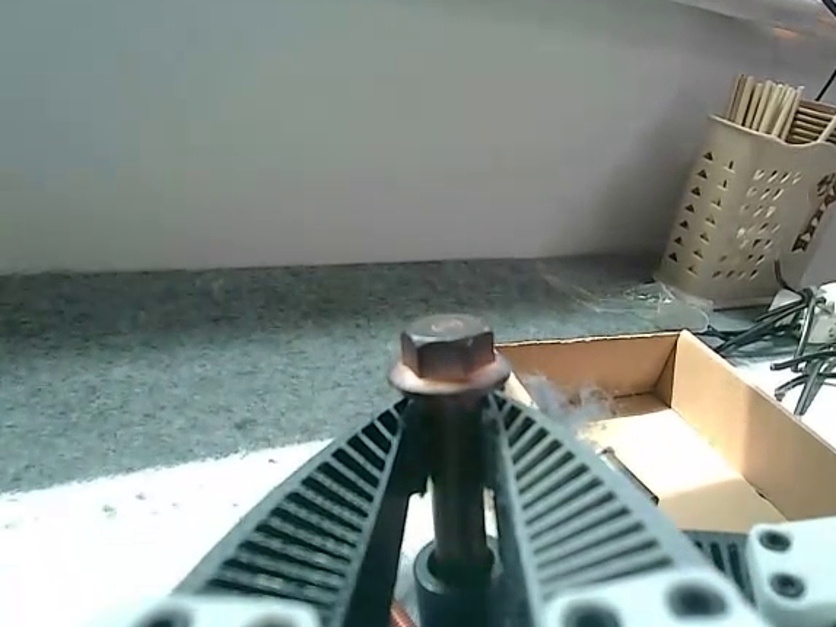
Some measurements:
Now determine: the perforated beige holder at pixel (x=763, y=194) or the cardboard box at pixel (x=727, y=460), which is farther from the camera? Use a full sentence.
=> Ranking the perforated beige holder at pixel (x=763, y=194) and the cardboard box at pixel (x=727, y=460) by depth, the farther comes out as the perforated beige holder.
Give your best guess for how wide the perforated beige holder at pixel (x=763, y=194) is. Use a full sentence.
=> Side to side, the width of the perforated beige holder at pixel (x=763, y=194) is about 133 mm.
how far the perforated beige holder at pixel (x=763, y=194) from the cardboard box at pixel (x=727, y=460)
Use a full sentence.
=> The distance separating the perforated beige holder at pixel (x=763, y=194) and the cardboard box at pixel (x=727, y=460) is roughly 250 mm.
